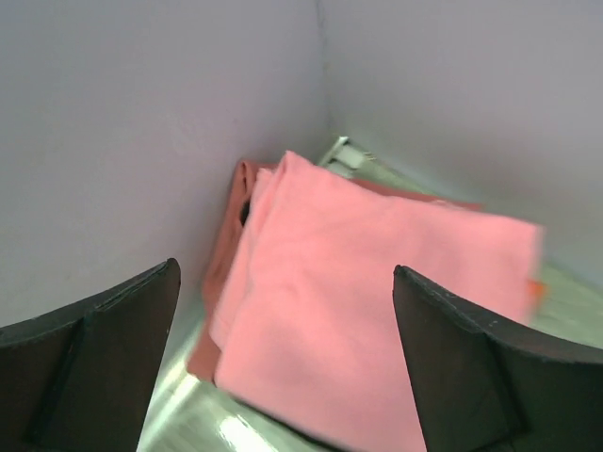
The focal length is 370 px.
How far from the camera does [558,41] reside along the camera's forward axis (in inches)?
7.58

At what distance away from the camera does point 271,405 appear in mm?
291

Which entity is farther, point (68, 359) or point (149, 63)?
point (149, 63)

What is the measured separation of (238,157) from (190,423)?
0.28 m

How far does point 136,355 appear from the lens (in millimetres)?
111

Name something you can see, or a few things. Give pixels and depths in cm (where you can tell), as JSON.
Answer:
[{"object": "darker red shirt", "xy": [224, 268]}, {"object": "pink shirt", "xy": [378, 301], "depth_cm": 29.4}]

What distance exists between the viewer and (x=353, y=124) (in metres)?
0.41

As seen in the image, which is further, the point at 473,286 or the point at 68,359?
the point at 473,286

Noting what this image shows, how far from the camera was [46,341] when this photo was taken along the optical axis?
7.3 centimetres

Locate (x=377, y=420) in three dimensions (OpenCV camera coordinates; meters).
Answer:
(0.058, 0.145, 0.277)

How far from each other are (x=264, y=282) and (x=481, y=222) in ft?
0.61

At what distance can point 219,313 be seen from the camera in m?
0.34

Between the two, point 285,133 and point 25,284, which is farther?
point 285,133

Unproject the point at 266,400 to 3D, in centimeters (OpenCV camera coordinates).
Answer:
(-2.7, 13.8, 29.3)

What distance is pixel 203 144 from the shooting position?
0.28 m

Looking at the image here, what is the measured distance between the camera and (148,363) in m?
0.12

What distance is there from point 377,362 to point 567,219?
0.20 metres

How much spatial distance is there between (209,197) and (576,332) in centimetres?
35.9
